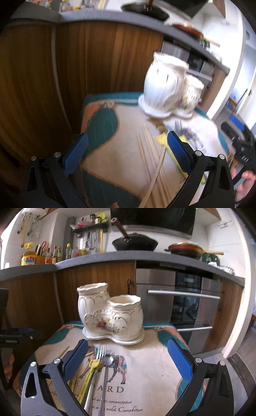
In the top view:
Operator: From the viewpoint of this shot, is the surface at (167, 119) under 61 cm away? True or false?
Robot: True
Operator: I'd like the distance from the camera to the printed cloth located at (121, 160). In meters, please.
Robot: Estimated at 0.154 m.
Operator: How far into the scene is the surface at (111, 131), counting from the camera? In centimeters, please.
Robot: Depth: 20.0 cm.
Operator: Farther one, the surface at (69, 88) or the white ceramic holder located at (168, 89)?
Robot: The surface at (69, 88), it's more distant.
